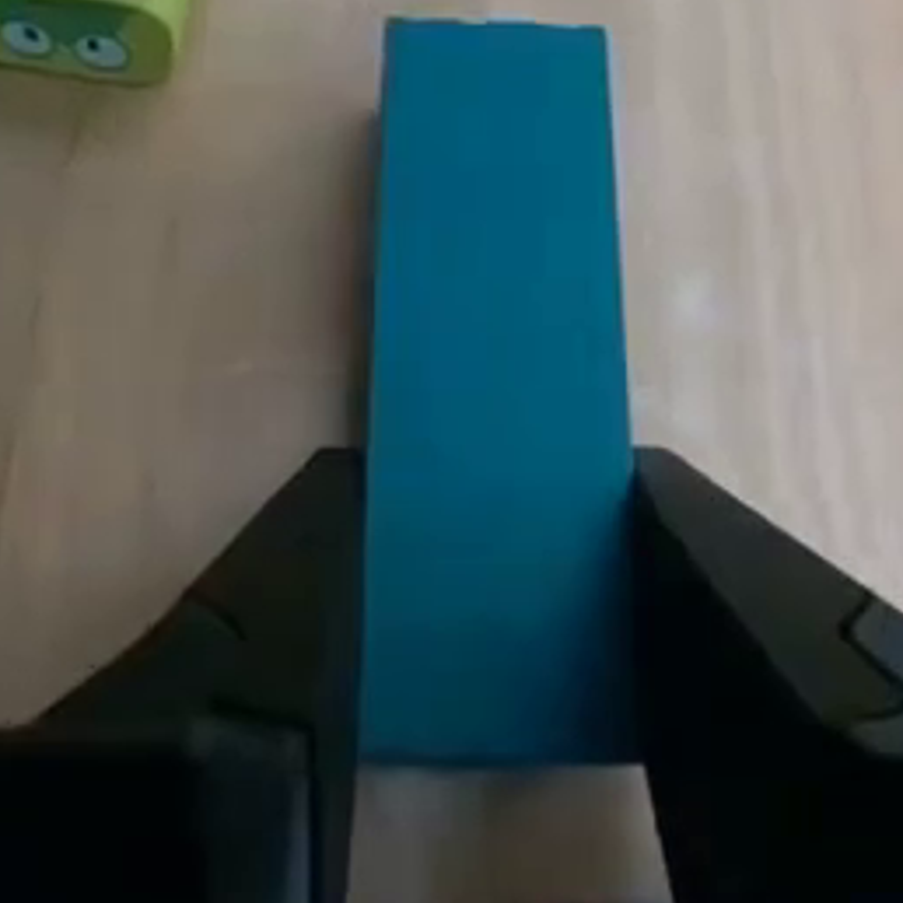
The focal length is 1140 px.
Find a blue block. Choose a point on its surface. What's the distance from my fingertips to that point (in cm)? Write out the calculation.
Where the fingertips would meet: pixel (490, 492), depth ≈ 10.9 cm
Blue block: pixel (495, 677), depth ≈ 8.3 cm
Ahead = object depth − fingertip depth = 8.3 − 10.9 = -2.6 cm
Right of the fingertips ≈ -0.2 cm
Down from the fingertips ≈ 0.9 cm
Distance = √(ahead² + right² + down²) = √((-2.6)² + (-0.2)² + 0.9²) = 2.8 cm
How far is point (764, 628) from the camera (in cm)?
6.9
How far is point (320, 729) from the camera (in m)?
0.066
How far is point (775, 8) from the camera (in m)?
0.123
